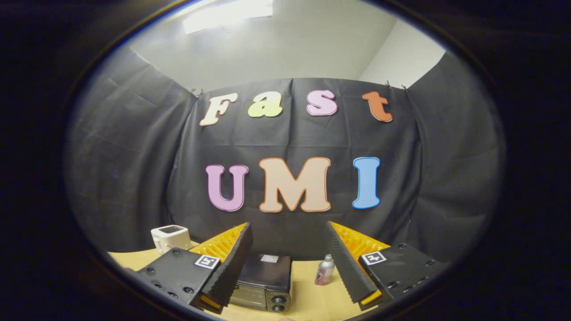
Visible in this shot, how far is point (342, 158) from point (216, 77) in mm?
2214

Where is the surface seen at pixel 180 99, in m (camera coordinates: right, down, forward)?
(-0.905, -0.641, 0.830)

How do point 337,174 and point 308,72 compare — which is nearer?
point 337,174

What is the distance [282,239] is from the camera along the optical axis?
2.159ft

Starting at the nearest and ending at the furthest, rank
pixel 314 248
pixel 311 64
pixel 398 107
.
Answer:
pixel 314 248 < pixel 398 107 < pixel 311 64

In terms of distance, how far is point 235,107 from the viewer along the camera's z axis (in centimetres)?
88.3

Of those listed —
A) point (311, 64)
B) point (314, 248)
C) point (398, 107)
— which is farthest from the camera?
point (311, 64)

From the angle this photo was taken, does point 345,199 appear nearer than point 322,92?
Yes

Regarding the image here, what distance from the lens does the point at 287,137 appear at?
2.494 feet

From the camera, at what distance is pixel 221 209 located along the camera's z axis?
73.5 cm

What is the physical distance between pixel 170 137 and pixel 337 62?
219.5 cm

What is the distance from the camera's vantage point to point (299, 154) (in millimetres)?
730

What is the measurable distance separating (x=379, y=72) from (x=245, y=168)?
1.766m

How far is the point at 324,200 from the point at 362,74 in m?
2.160

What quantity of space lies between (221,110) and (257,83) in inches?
14.38

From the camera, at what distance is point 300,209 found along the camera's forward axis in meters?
0.675

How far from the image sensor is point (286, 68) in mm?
1619

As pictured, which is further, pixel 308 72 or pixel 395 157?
pixel 308 72

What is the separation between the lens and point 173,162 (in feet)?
2.682

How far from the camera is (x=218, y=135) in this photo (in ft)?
2.761

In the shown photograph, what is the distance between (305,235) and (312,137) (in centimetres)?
57.5

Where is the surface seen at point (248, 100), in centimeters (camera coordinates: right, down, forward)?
(-28.1, -51.3, 88.0)

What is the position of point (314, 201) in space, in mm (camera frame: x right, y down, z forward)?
(121, 191, 671)
